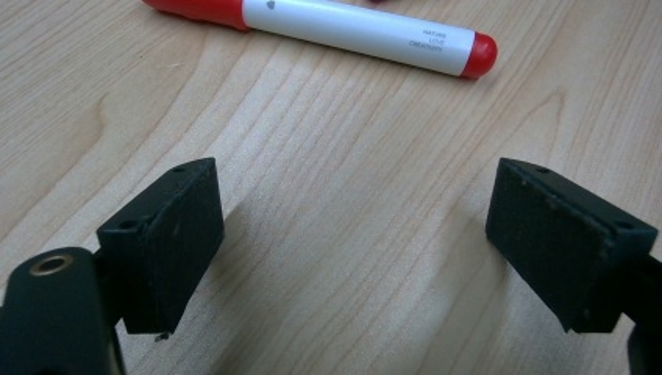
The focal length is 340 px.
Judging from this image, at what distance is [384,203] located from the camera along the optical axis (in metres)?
0.104

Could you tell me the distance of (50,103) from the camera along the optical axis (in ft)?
0.391

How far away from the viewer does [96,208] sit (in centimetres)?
10.3

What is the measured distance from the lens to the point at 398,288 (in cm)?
9.4

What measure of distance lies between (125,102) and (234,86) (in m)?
0.039

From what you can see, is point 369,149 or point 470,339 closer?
point 470,339

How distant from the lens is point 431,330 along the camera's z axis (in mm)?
90

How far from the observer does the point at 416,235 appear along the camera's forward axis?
0.329ft

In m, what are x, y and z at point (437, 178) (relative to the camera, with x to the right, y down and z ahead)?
(0.034, -0.003, 0.108)

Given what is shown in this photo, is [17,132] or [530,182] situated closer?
[530,182]

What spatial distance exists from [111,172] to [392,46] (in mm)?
102

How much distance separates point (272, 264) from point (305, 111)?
0.175ft

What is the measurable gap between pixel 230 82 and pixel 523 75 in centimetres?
10.8

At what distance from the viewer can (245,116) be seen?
117 millimetres

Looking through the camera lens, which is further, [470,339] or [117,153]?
[117,153]

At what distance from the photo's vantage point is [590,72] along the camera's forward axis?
0.413ft

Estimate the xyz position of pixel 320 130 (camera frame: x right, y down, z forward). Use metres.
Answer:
(-0.004, -0.019, 0.115)
